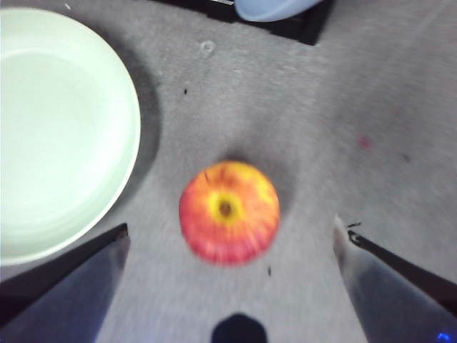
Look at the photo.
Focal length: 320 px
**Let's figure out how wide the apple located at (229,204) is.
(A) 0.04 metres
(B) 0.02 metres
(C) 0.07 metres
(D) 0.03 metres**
C

